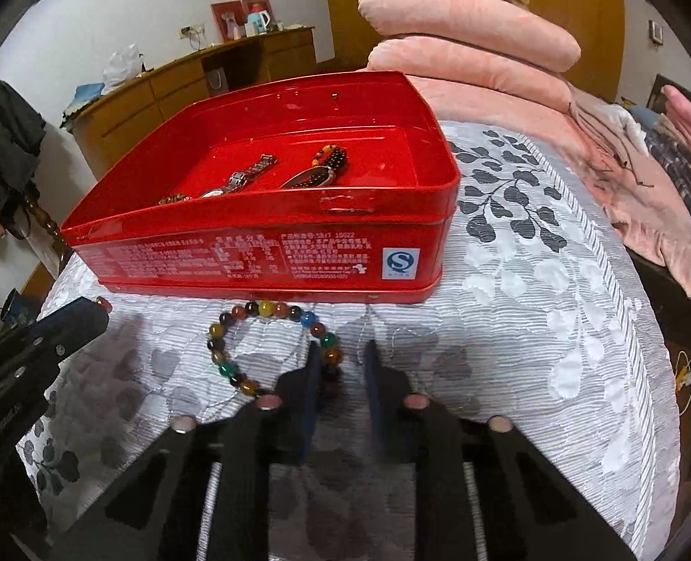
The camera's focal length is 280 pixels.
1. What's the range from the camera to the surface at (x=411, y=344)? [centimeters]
12.5 cm
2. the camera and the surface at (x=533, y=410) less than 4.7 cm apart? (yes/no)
no
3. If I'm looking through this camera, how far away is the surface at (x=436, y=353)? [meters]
0.120 m
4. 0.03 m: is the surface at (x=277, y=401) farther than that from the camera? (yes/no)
yes
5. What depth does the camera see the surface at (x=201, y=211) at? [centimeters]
9.8 cm
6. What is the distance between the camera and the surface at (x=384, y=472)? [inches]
3.6 in
